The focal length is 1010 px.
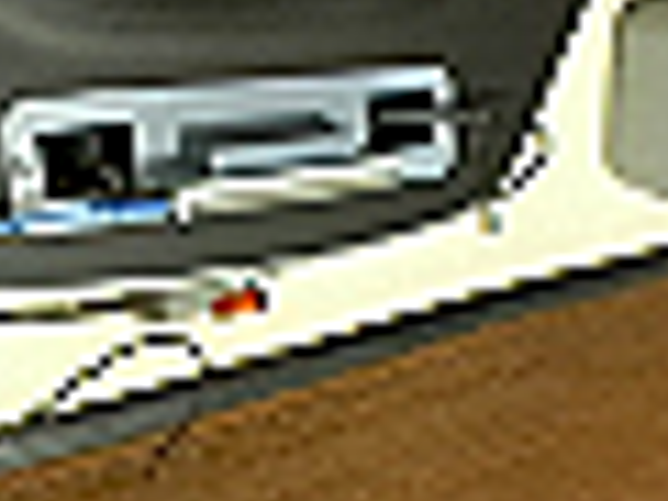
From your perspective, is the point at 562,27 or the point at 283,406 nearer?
the point at 562,27

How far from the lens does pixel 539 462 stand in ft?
3.832

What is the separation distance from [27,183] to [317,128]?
0.138 metres

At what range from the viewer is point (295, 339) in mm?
960

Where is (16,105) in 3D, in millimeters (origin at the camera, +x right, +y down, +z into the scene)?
(-126, -57, 400)

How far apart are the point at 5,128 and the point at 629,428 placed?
100.7 cm

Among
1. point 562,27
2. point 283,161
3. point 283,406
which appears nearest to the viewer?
point 283,161

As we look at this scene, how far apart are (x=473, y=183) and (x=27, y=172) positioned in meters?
0.232

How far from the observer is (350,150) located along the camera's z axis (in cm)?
45.5

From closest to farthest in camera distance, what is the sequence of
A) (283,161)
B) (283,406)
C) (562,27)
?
(283,161) < (562,27) < (283,406)

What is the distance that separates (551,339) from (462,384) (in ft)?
0.406

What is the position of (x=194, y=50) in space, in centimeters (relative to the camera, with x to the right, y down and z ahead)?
(-6.0, -8.6, 43.8)

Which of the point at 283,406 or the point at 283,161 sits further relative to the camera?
the point at 283,406

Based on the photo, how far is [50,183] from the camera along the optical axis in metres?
0.414

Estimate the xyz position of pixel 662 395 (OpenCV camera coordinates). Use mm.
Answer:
(403, 179, 1253)

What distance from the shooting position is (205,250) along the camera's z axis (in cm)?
45.3

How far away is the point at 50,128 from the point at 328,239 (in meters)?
0.145

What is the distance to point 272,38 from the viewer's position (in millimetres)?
457

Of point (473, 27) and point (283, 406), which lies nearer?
point (473, 27)

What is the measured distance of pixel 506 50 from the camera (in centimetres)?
52.9

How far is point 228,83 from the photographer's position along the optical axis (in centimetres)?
44.8

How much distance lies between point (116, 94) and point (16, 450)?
50.2cm

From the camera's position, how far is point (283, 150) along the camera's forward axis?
43.9 cm
